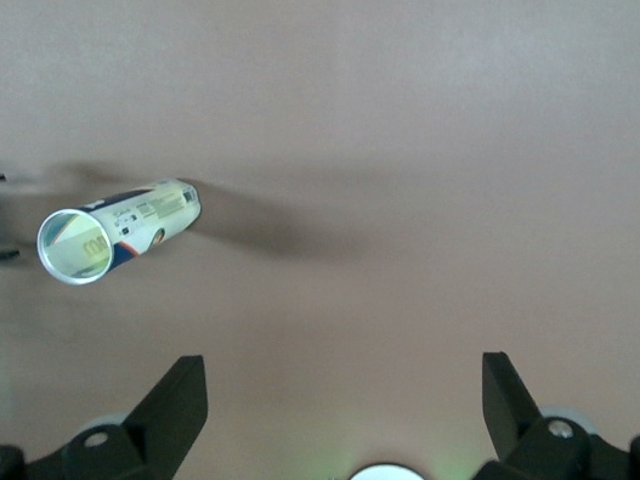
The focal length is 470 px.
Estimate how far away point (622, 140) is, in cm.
58.4
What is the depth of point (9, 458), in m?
0.096
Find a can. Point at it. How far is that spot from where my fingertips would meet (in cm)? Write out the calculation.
Where the fingertips would meet: at (344, 361), depth ≈ 16.4 cm
Can: at (85, 242), depth ≈ 50.5 cm
Forward = object depth − fingertip depth = 50.5 − 16.4 = 34.1 cm
Right of the fingertips ≈ -30.4 cm
Down from the fingertips ≈ -0.3 cm
Total distance = √(forward² + right² + down²) = √(34.1² + (-30.4)² + (-0.3)²) = 45.7 cm
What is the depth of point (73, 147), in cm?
65.2
